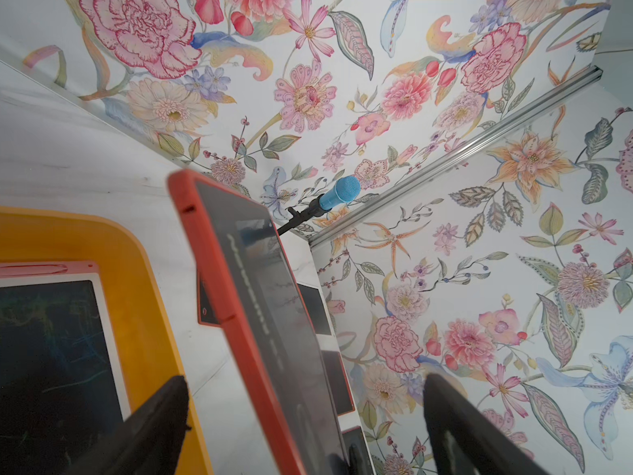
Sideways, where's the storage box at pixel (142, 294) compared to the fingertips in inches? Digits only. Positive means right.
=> -7.6
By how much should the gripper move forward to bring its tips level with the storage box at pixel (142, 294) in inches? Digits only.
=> 7.6
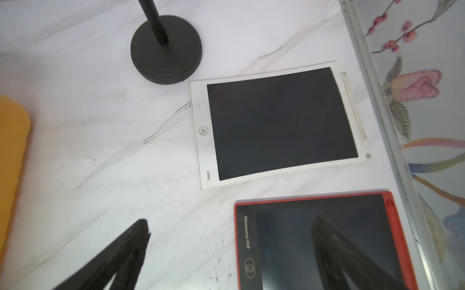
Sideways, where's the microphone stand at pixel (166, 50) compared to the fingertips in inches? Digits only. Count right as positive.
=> -3.9
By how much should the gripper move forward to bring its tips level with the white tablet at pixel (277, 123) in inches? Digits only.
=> 6.8
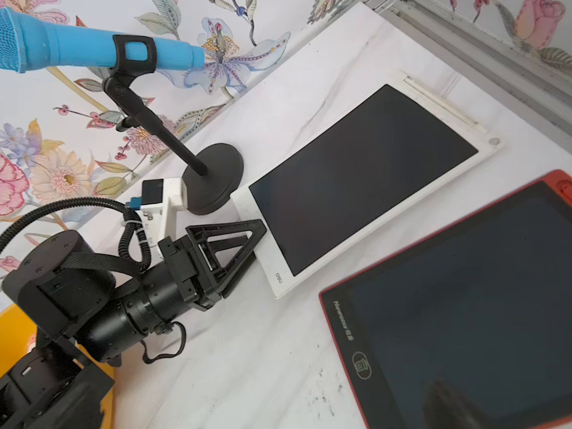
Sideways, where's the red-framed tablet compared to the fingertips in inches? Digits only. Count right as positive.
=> 7.6
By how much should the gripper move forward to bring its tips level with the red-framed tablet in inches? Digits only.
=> 4.9
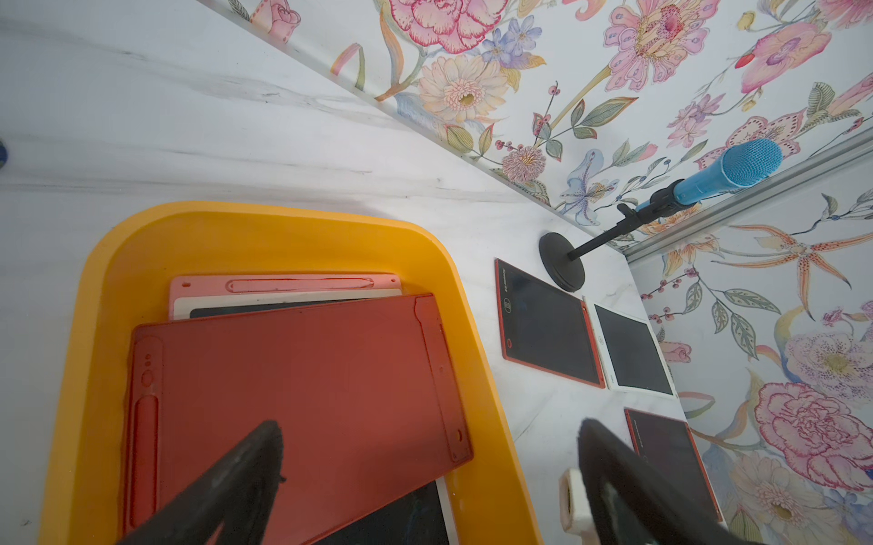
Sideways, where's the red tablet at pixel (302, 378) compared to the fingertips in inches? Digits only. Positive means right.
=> -3.7
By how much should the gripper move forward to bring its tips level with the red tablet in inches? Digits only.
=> 3.9
